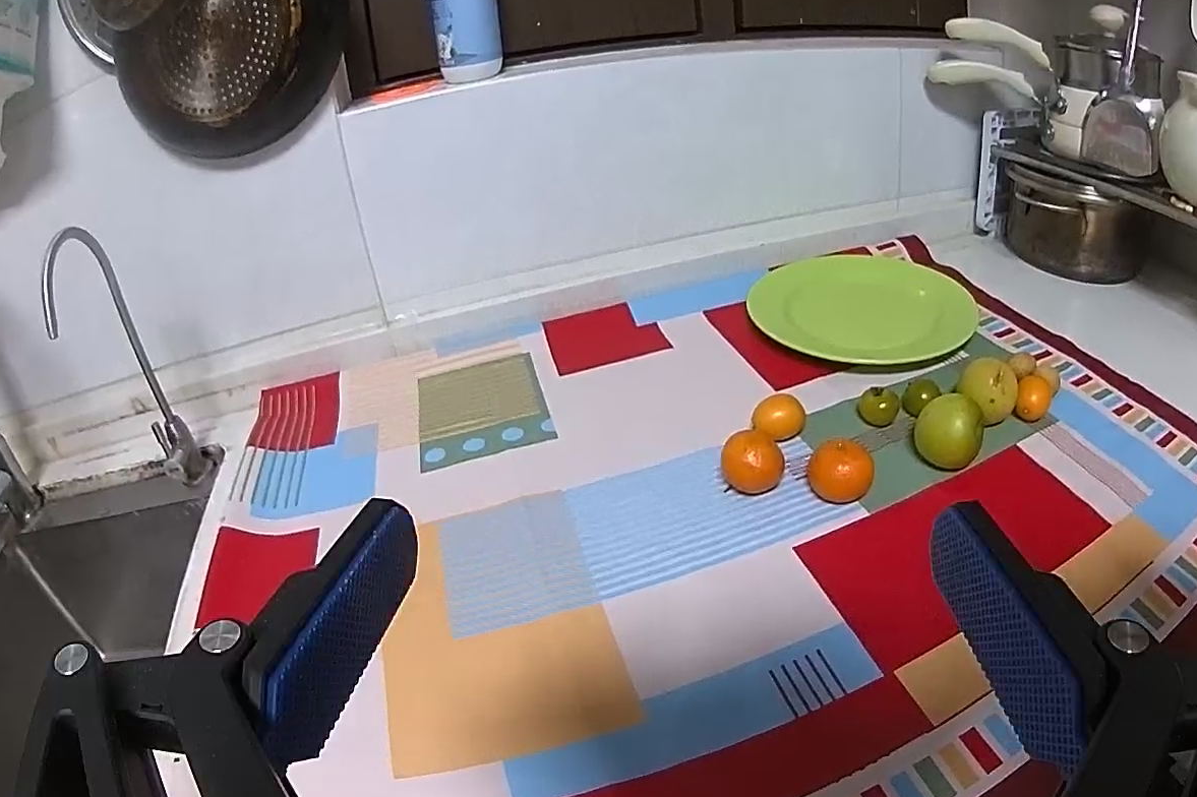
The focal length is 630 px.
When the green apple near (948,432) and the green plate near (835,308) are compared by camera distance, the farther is the green plate.
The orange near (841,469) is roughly 4.2 centimetres across.
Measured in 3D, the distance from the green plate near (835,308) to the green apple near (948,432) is 24.1 centimetres.
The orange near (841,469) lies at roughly 36.2 centimetres from the camera.
